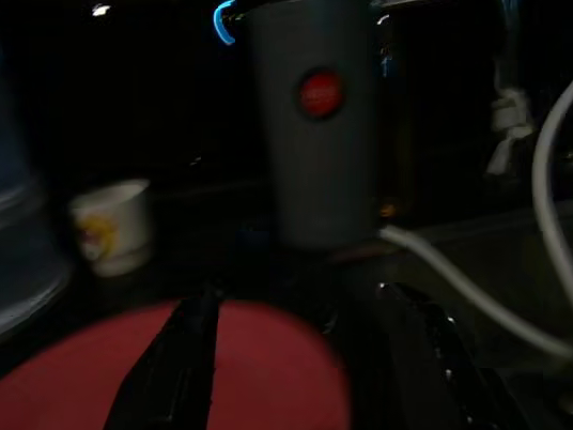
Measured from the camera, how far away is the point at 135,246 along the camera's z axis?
1.488 ft

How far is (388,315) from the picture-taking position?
10.1 cm

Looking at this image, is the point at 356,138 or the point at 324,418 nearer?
the point at 324,418

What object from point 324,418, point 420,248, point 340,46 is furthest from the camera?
point 420,248

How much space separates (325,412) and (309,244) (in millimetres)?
243

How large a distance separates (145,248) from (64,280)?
86 millimetres

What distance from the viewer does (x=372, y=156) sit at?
42.6cm

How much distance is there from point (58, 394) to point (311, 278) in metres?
0.222

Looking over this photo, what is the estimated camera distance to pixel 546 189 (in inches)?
14.78

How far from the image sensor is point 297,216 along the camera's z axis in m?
0.442

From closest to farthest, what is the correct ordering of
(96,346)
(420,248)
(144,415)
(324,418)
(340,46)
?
(144,415)
(324,418)
(96,346)
(340,46)
(420,248)

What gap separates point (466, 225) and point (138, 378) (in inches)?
18.89

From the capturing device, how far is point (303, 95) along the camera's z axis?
1.274 feet

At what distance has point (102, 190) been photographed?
0.484 m

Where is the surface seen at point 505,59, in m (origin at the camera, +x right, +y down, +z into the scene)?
(0.253, -0.180, 0.502)

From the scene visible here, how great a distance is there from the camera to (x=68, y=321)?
1.240ft

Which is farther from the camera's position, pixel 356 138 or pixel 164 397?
pixel 356 138

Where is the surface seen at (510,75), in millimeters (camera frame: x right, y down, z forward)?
(257, -160, 498)

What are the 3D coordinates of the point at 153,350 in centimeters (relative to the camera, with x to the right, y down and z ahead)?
(-2.6, 2.6, 8.2)

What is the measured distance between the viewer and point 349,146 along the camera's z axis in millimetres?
408

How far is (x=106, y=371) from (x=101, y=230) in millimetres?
189

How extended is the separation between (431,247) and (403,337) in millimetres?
405

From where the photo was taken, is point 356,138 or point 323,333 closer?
point 323,333
